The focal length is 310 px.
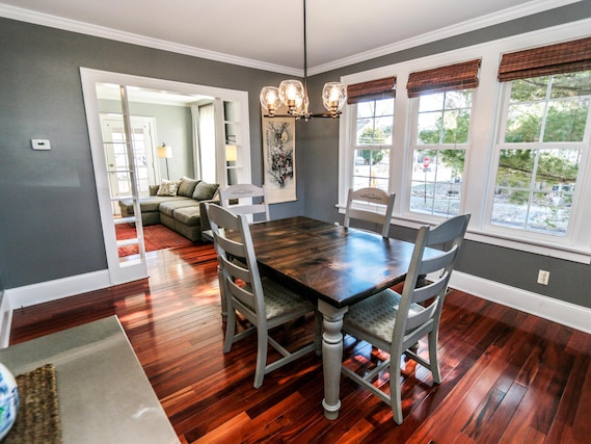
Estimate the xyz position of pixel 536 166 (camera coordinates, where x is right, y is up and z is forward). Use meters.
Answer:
(2.00, 0.46, 2.45)

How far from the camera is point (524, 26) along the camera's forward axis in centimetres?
234

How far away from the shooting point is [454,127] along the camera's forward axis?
2913 millimetres

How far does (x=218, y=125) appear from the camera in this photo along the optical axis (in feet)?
12.9

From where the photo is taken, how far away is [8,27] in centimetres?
254

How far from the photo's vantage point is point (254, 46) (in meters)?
3.32

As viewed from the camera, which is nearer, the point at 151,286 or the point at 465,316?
the point at 465,316

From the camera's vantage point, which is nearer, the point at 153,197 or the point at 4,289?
the point at 4,289

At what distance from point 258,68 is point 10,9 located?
7.50 ft

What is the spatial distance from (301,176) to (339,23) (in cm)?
223

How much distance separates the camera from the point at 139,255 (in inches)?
138

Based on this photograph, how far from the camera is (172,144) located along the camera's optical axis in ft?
24.1

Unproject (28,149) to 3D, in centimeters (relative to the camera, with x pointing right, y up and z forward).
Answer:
(-228, 62, 272)

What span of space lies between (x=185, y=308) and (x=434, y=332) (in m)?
2.06

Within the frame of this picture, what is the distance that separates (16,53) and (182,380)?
2.89 meters

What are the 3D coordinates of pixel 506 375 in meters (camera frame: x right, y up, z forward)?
(1.32, -0.96, 1.86)

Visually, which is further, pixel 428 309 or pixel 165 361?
pixel 165 361

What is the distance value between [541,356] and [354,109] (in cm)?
309

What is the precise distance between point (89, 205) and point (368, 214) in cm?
265

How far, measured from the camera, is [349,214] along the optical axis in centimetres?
268

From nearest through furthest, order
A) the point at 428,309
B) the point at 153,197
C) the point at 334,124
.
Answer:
the point at 428,309
the point at 334,124
the point at 153,197

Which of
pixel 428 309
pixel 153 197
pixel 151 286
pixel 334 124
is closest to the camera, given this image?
pixel 428 309

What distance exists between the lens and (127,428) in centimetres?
68
